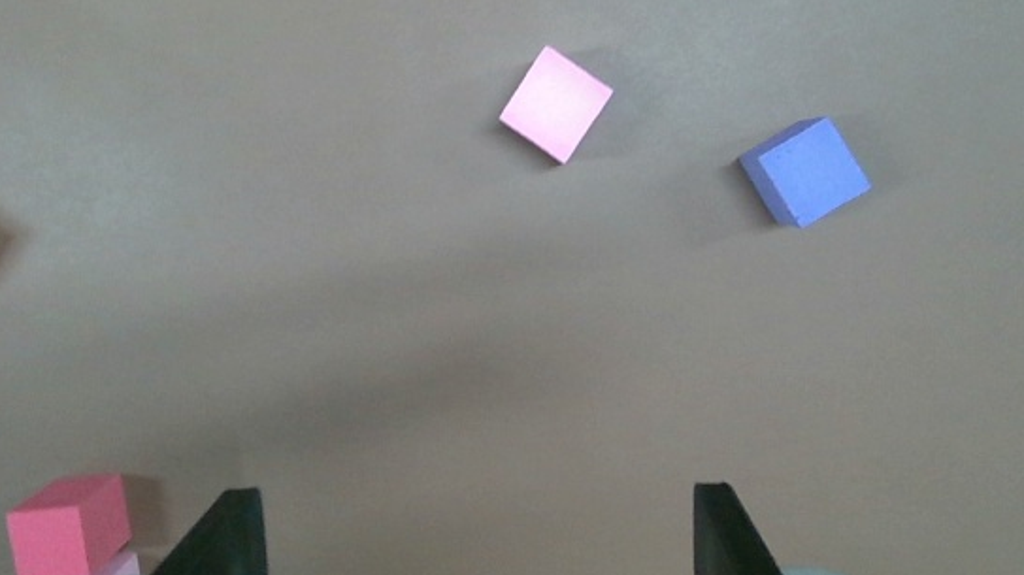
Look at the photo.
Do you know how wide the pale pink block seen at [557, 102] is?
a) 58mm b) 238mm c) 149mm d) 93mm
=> a
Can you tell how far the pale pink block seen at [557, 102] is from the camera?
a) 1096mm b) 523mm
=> b
